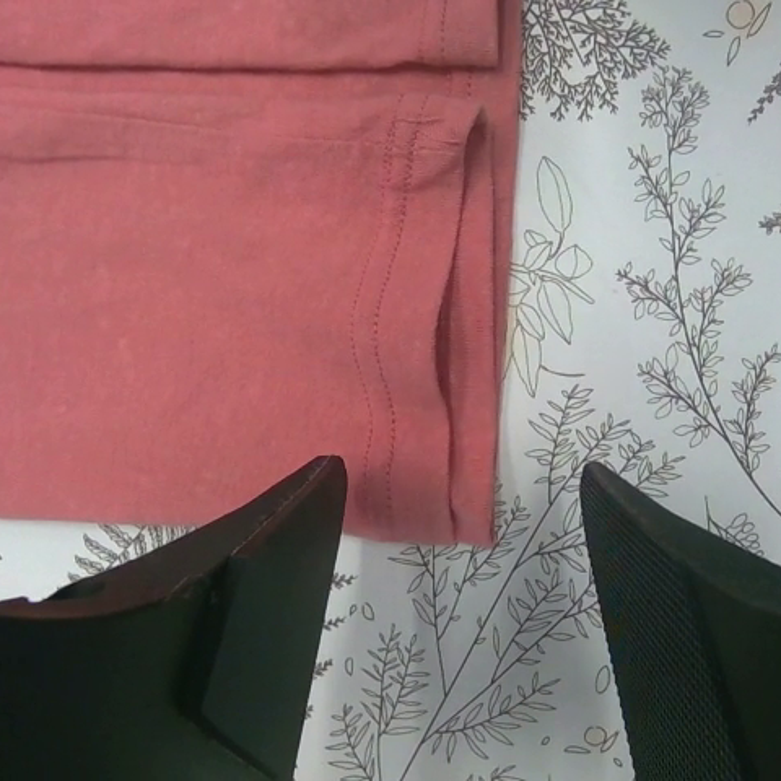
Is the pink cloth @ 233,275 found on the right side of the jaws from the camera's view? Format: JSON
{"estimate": false}
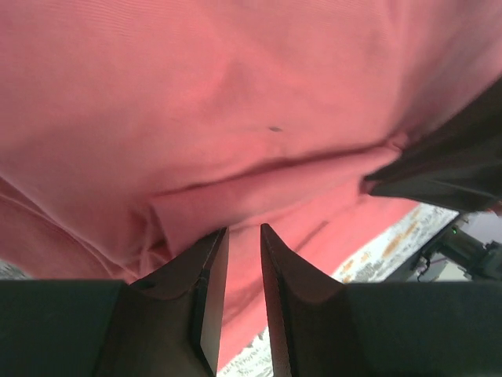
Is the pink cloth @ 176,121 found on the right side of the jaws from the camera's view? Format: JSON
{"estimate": false}
